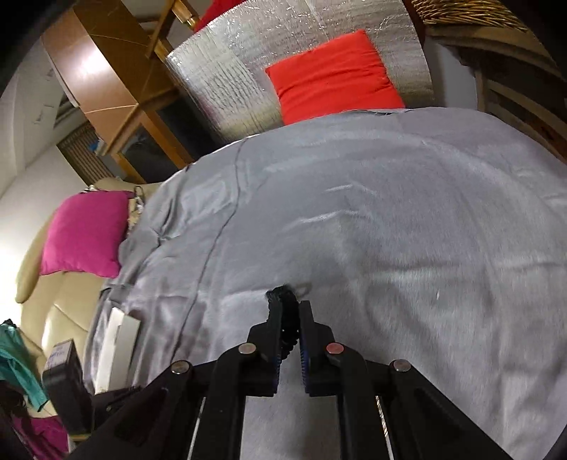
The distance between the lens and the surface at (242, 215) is 0.45 meters.
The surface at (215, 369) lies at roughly 0.06 meters from the camera.
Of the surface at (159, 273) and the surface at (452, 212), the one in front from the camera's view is the surface at (452, 212).
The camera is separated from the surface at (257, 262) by 0.32 meters.
